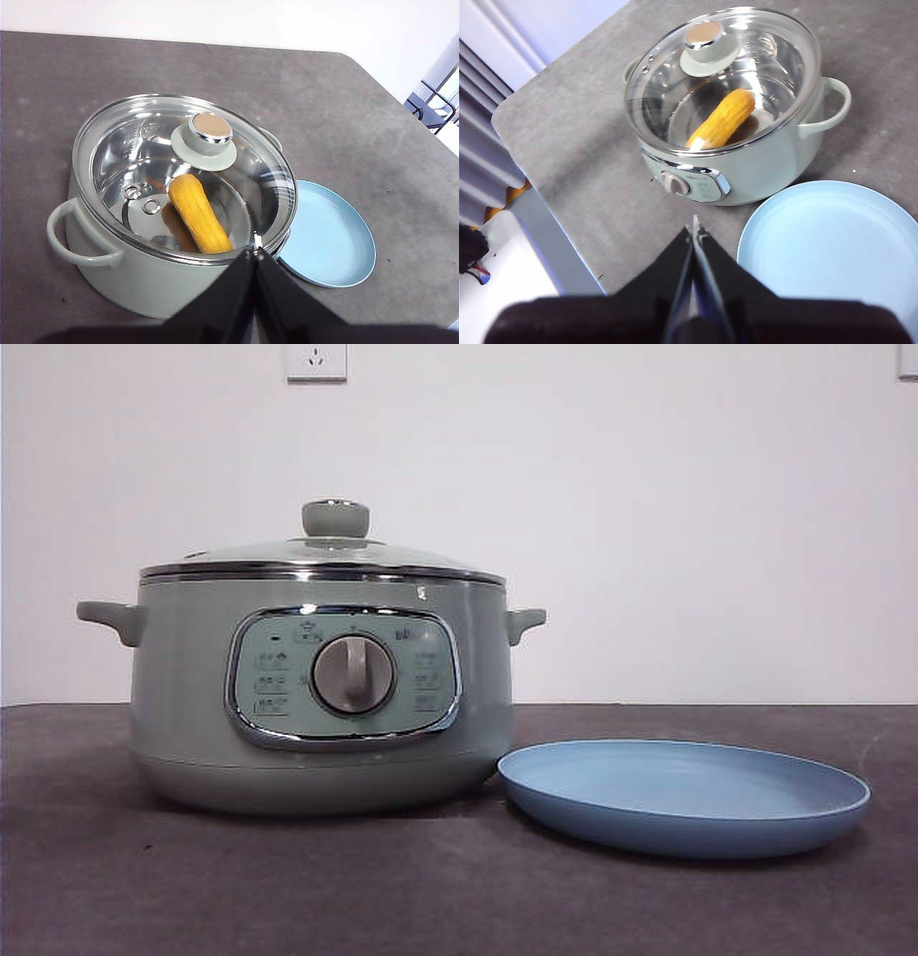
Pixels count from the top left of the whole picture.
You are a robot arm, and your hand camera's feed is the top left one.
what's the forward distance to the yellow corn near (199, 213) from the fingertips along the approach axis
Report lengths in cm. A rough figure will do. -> 26
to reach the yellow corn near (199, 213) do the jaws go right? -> nope
